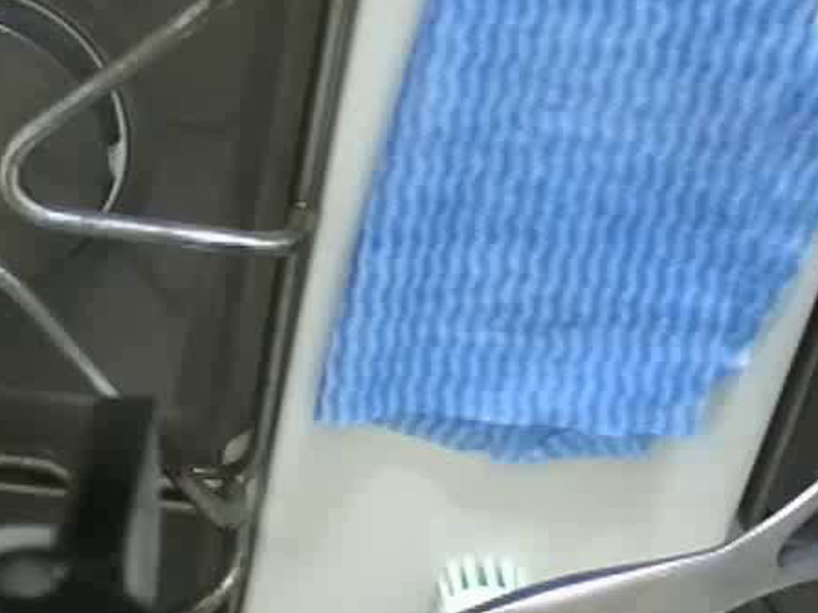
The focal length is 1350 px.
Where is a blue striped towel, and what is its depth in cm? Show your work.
Position in the image: (642, 116)
Edges: (389, 133), (808, 241)
Size in the image = sqrt((808 - 389)^2 + (241 - 133)^2) = 433 px
Physical size ≈ 13.8 cm
Depth = focal length * physical size / size in the image = 1350 * 13.8 / 433 = 43.0 cm
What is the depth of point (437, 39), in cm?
39.0
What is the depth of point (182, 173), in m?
0.430
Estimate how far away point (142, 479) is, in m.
0.137
